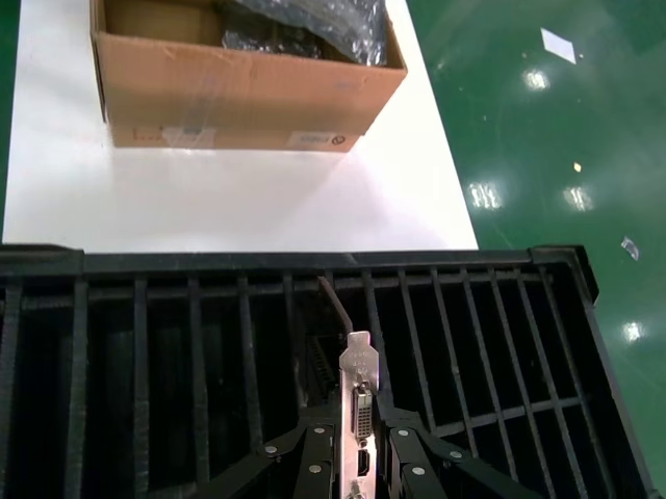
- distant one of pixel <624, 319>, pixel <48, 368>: pixel <624, 319>
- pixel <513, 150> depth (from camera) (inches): 75.4
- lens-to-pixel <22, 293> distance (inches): 10.9
